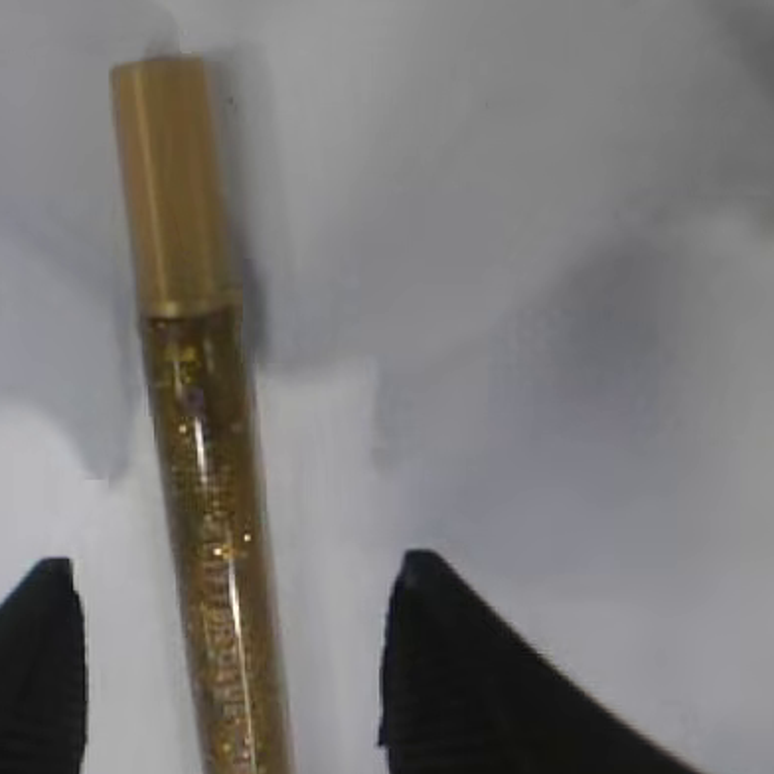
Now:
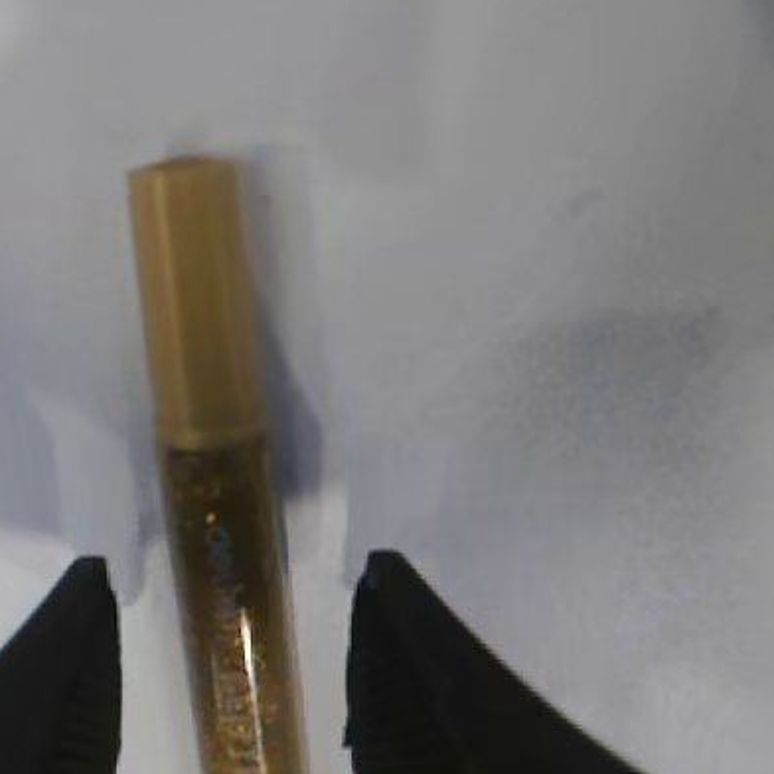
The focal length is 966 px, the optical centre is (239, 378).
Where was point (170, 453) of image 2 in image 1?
[149, 321]
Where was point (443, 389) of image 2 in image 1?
[392, 272]
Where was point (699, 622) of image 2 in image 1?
[620, 485]
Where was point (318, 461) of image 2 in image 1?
[282, 337]
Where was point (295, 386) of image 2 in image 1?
[261, 268]
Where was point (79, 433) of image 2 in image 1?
[70, 311]
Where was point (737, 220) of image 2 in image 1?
[649, 116]
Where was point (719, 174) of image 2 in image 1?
[633, 75]
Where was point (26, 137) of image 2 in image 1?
[20, 38]
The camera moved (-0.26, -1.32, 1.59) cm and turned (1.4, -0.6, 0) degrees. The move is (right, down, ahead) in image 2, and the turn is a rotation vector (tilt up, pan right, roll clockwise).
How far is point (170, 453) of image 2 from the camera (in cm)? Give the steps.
Same point in image 1: (149, 321)
Lens distortion: small
With the camera's turn undone = (149, 321) rotated by (-1.4, 0.6, 0) degrees = (159, 345)
Shift in y = 345 - 453 = -108 px
Pixels from centre = 345 - 378 = -33 px
Depth = (focal length · move down - pixels from centre · move ahead) / shift = (966 · (-1.32) - (-33) · 1.59) / (-108) = (-1275.12 - (-52.47)) / (-108) = -1222.65 / (-108) = 11.3 cm
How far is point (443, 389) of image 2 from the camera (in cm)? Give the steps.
Same point in image 1: (392, 272)
Lens distortion: small
With the camera's turn undone = (392, 272) rotated by (-1.4, 0.6, 0) degrees = (402, 296)
Shift in y = 296 - 389 = -93 px
Pixels from centre = 296 - 378 = -82 px
Depth = (focal length · move down - pixels from centre · move ahead) / shift = (966 · (-1.32) - (-82) · 1.59) / (-93) = (-1275.12 - (-130.38)) / (-93) = -1144.74 / (-93) = 12.3 cm
